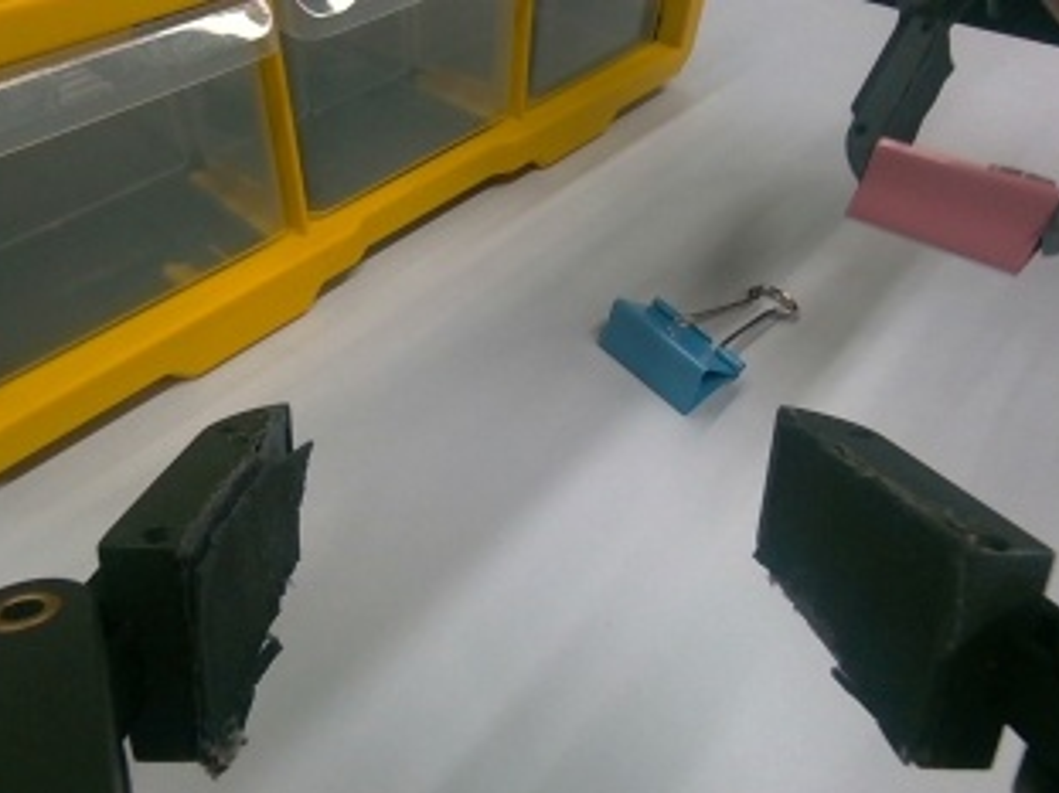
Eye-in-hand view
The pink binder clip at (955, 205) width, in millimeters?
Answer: About 21 mm, judging by the image.
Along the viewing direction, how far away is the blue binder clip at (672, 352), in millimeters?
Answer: The depth is 244 mm.
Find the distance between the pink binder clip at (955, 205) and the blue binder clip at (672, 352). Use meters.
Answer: Looks like 0.088 m.
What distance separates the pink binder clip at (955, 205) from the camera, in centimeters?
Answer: The camera is 17.8 cm from the pink binder clip at (955, 205).
